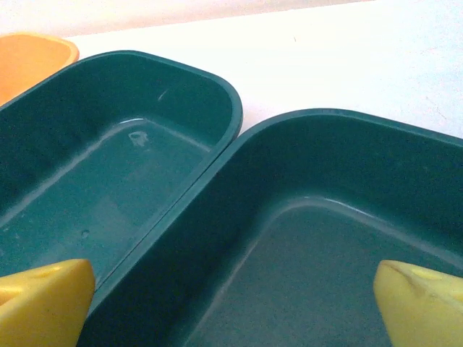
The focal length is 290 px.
- If this image were split down the middle into two tiles, which tile would hold the part of the rounded orange plastic tray at pixel <31, 57>, right or left?
- left
- If this photo were flipped horizontally, which side would the rounded orange plastic tray at pixel <31, 57> be on, right or left?
- right
